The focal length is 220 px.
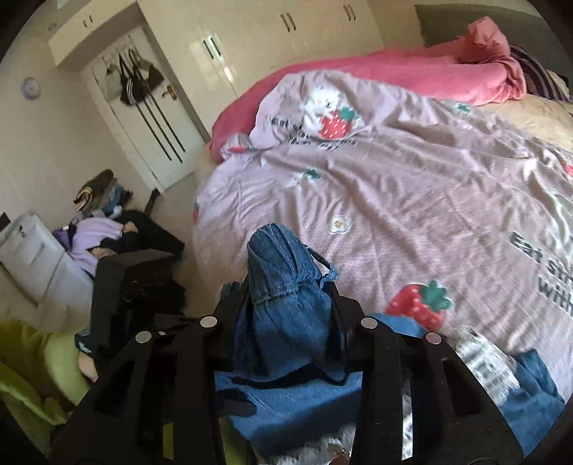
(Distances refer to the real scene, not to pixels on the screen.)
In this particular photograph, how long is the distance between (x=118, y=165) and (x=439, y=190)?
279.0 centimetres

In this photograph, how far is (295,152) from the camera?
447 mm

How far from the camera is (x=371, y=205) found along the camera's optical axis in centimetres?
27.5

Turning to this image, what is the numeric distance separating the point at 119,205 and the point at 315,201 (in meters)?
1.32

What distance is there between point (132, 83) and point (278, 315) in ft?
9.32

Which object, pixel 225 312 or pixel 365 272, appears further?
pixel 365 272

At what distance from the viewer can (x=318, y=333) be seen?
85 mm

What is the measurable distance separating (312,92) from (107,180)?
139.8 centimetres

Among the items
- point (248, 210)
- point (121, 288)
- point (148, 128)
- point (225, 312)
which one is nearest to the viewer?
point (225, 312)

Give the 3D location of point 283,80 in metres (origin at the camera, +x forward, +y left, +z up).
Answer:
(0.509, 0.007, 0.407)

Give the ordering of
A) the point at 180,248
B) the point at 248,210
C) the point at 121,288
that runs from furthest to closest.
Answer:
1. the point at 180,248
2. the point at 248,210
3. the point at 121,288

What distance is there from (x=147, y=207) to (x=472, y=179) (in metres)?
2.76

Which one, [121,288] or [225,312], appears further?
[121,288]

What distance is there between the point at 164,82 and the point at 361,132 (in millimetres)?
2473

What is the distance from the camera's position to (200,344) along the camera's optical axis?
0.06m

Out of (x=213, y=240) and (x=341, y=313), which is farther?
(x=213, y=240)

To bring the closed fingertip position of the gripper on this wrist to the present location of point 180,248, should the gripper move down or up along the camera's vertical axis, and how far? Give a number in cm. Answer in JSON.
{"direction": "down", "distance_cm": 8.4}

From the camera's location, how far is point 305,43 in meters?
1.62

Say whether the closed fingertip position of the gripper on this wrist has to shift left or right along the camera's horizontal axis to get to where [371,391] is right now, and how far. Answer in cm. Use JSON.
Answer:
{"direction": "right", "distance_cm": 2.1}

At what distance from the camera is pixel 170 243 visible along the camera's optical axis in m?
1.15

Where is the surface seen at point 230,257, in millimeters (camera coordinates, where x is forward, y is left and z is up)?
(321, 83, -43)

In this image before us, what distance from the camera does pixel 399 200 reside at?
0.850 ft

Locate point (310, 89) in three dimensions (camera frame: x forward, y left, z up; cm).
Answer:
(47.0, -6.1, 34.8)

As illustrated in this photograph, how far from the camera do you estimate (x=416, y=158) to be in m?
0.29

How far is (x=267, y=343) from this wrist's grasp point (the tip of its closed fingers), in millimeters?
45

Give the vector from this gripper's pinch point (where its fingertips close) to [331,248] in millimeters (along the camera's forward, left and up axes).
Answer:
(122, -52, 13)

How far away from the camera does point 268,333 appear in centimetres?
8.8
